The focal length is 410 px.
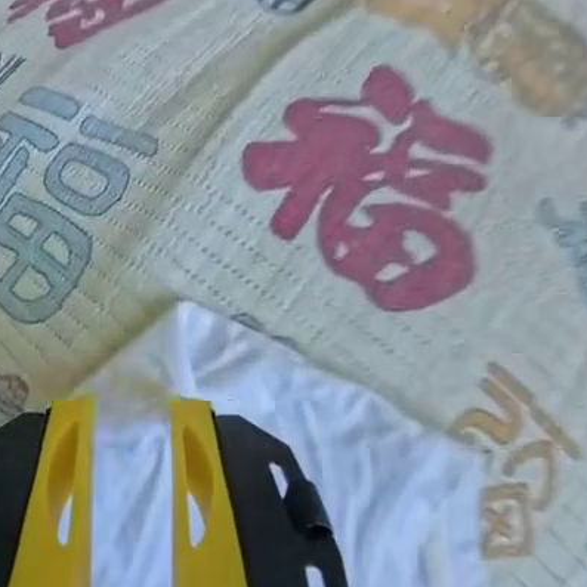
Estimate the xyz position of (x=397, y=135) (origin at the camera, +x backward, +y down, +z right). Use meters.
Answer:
(-0.260, -0.097, 0.067)

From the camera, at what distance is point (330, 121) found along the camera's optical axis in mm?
263

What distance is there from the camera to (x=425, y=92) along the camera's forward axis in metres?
0.274

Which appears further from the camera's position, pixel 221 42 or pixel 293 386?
pixel 221 42

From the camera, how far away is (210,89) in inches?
10.72

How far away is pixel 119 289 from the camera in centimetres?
22.6

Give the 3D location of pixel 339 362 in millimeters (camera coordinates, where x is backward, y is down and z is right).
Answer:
(-215, 34, 24)

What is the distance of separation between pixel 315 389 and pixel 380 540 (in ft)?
0.271

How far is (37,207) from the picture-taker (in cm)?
24.5

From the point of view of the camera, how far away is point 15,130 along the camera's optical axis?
0.269 metres

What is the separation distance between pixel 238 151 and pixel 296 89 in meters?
0.063

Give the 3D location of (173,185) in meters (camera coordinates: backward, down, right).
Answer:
(-0.247, -0.067, -0.068)

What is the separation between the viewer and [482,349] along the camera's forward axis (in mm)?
220

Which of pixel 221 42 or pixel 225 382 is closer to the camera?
pixel 225 382

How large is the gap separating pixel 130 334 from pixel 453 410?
0.577 ft

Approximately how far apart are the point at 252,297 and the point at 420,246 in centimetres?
9.7

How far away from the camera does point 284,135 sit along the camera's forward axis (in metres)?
0.259

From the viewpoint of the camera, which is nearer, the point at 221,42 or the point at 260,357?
the point at 260,357

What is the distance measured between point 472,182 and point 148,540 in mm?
276

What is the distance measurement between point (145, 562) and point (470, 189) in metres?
0.281

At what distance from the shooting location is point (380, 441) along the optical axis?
0.668ft
